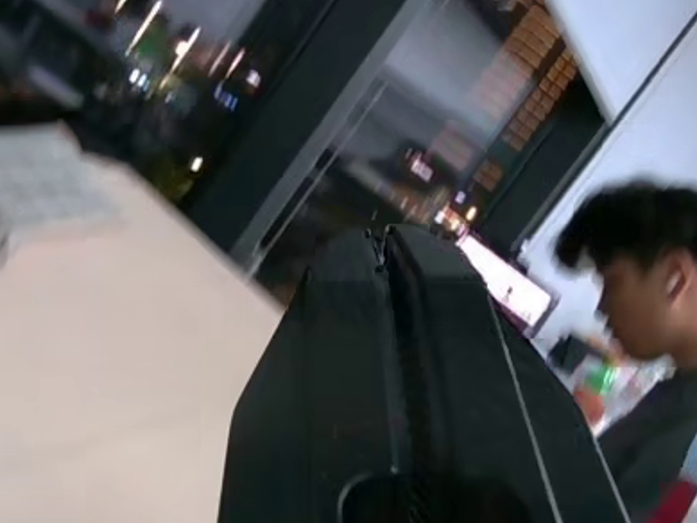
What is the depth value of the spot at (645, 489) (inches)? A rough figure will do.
It's 32 inches away.
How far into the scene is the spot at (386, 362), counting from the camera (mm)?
Somewhere near 69 millimeters.
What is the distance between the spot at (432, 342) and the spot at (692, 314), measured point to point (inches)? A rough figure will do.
Roughly 36 inches in a straight line.
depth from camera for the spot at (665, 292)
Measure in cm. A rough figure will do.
It's roughly 89 centimeters from the lens.
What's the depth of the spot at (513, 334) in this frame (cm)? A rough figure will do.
7 centimeters.
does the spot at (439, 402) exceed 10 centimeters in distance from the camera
no
